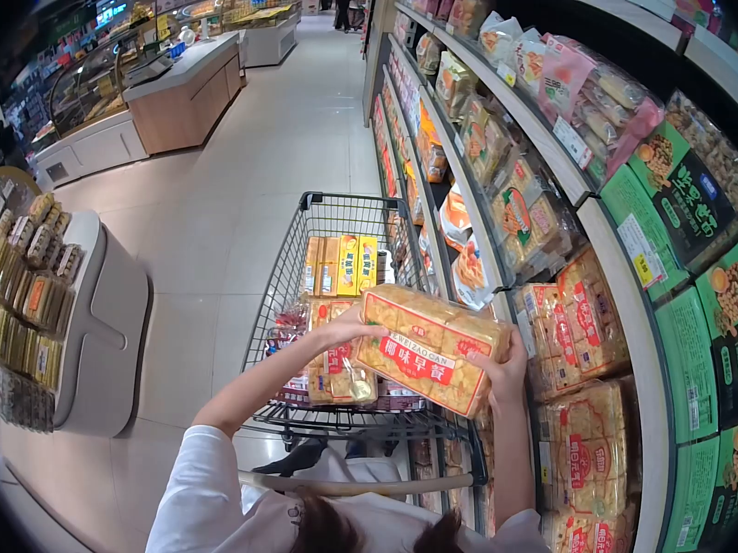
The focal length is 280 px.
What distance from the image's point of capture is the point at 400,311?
40.9 cm

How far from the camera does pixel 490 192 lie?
637 millimetres

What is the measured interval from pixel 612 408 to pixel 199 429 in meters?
0.549

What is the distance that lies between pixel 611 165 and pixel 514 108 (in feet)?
0.841

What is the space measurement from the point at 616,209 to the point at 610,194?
0.99 inches

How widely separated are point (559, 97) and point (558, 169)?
0.449 feet

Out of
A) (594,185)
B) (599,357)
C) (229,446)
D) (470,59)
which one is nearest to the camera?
(229,446)

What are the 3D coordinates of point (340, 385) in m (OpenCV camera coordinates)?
(-0.059, 0.219, 0.540)

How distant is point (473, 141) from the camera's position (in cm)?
66.9

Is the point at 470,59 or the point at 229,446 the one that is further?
the point at 470,59

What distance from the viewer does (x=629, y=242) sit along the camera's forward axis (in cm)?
25.1

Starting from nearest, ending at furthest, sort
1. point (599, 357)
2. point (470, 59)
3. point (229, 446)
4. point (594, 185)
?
point (229, 446), point (594, 185), point (599, 357), point (470, 59)

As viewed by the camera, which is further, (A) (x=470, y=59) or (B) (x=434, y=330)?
(A) (x=470, y=59)

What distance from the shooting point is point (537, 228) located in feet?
1.551

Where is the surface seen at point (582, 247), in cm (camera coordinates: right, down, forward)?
(39.8, -5.4, 41.5)

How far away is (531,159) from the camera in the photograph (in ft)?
1.675

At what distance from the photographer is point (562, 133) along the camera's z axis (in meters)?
0.350

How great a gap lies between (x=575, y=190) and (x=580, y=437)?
1.254 feet

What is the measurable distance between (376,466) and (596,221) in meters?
0.564

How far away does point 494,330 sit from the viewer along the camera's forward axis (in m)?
0.336

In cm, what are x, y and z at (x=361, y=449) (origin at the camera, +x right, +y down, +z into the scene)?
(-3.8, 78.8, 111.8)

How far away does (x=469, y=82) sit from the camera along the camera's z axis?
0.697 m
